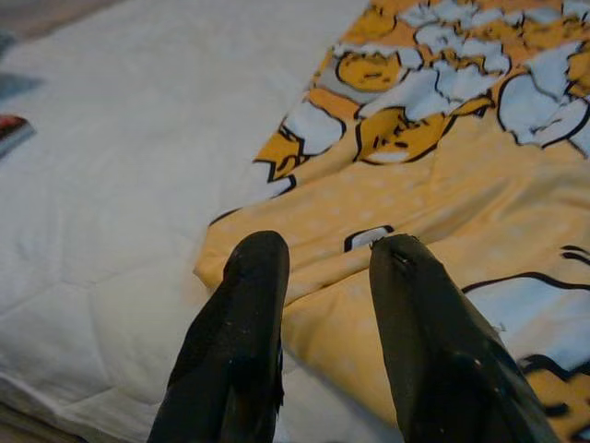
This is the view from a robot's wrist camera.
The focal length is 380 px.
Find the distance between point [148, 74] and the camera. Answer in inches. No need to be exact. 26 inches, roughly.
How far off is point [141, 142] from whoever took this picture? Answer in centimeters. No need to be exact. Depth: 49 centimeters.
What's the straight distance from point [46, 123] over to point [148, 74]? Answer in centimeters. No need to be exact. Best guess: 19 centimeters.
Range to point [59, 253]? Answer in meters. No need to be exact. I'd estimate 0.37 meters.
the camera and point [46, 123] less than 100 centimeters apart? yep
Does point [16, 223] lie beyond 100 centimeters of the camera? nope
